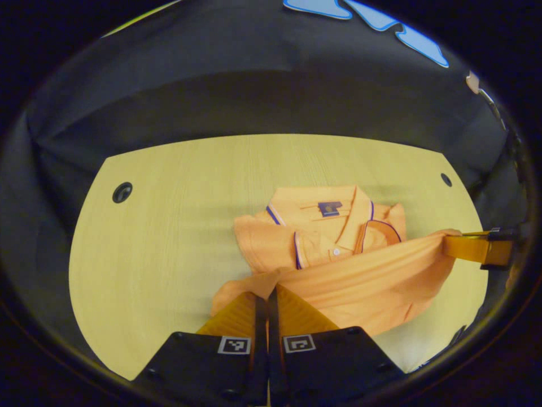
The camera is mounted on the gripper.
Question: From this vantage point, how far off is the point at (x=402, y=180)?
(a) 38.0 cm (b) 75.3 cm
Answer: a

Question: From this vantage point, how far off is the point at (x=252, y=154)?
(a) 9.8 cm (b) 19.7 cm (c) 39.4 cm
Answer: c

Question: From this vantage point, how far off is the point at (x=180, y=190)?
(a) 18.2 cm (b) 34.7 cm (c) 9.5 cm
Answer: b

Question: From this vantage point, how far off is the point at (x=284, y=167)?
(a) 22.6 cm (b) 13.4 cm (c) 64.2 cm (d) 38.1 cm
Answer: d

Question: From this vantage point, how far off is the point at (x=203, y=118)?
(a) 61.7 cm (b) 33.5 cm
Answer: b

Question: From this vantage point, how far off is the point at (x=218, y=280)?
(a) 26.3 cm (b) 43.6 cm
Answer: a

